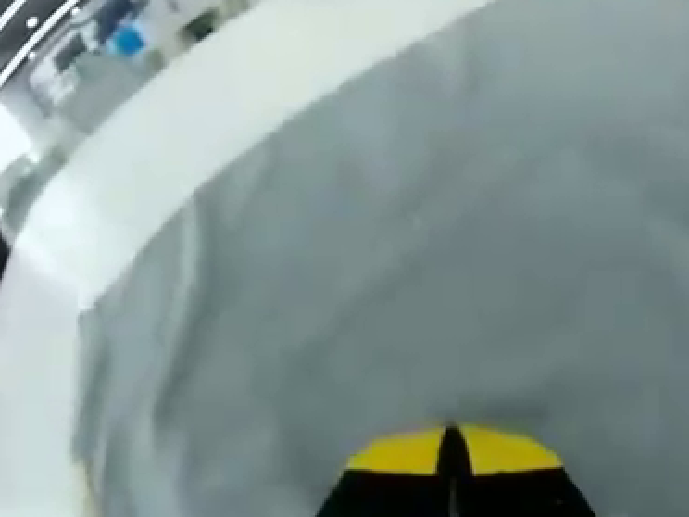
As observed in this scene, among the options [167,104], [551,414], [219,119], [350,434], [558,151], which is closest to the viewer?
[551,414]

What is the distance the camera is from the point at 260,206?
251mm

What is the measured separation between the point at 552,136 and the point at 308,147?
16.3 cm

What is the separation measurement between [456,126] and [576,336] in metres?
0.143

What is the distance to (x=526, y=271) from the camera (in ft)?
0.460

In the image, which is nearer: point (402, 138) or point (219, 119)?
point (402, 138)

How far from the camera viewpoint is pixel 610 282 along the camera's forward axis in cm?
12.1

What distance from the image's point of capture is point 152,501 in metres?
0.159

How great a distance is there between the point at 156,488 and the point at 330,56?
39.7 centimetres

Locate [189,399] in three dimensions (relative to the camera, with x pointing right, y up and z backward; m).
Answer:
(-0.084, -0.070, -0.184)

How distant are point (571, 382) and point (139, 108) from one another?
2.956ft

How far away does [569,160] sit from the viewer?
0.162 metres

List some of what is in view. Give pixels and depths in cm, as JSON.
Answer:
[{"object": "white table", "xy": [210, 73], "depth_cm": 59.2}, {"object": "grey towel", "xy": [508, 258], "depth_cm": 14.8}]

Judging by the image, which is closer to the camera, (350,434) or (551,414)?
(551,414)

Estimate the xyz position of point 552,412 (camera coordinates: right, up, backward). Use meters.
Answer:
(0.064, -0.050, -0.106)

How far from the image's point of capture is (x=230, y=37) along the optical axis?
742 mm

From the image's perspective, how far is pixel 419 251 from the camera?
0.170 meters

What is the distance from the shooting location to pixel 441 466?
0.086m
